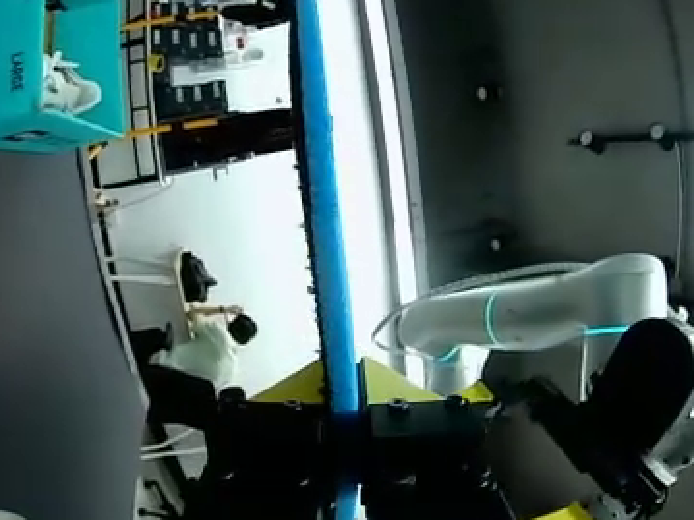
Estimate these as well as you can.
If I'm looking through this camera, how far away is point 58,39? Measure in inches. approx. 21.2in
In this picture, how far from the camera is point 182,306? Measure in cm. approx. 258.4cm
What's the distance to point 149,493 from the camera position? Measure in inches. approx. 102.3in
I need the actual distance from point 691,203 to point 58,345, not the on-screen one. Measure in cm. approx. 257.1cm
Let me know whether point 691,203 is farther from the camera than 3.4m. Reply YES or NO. NO
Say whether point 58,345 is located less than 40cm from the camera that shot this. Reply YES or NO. NO
